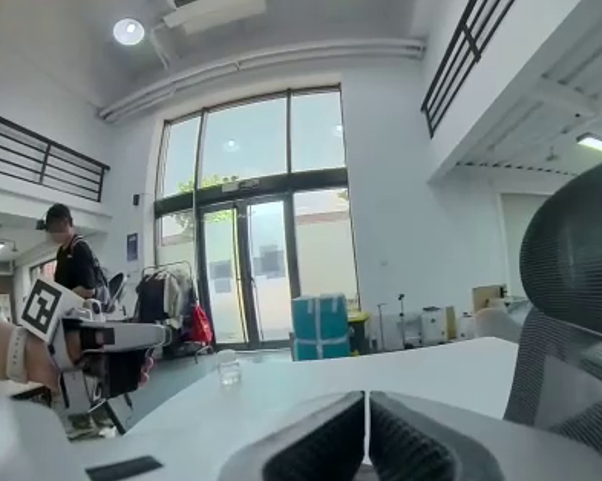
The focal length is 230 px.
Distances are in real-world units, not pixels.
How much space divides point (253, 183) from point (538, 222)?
386.0 cm

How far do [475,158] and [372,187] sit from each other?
154.6cm

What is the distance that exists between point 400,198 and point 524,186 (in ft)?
7.203

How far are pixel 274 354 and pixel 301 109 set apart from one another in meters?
3.943

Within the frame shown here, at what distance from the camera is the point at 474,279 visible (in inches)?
103.52

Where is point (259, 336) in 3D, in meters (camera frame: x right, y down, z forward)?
(-0.690, 1.449, 3.491)

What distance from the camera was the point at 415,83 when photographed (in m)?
3.256

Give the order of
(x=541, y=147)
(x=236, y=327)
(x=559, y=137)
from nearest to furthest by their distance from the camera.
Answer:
(x=559, y=137) < (x=541, y=147) < (x=236, y=327)

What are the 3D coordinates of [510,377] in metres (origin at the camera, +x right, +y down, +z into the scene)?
(0.530, 0.355, 0.370)

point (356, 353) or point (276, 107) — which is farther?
point (276, 107)

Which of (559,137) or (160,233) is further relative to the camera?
(160,233)

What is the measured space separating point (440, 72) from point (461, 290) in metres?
3.005

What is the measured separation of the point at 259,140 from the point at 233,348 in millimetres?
3377

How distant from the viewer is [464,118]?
5.726ft

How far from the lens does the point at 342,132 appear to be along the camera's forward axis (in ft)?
11.767

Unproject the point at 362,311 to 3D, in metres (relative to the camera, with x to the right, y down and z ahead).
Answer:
(0.804, 0.967, 2.959)

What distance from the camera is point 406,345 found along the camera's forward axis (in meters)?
2.399

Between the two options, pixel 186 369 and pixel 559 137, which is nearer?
pixel 559 137

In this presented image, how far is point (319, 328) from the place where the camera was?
2.130m

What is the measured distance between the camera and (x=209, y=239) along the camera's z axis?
388.2cm

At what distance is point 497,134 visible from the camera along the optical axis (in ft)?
6.399

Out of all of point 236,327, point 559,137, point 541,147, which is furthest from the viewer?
point 236,327

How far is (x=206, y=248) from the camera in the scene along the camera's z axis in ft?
12.708
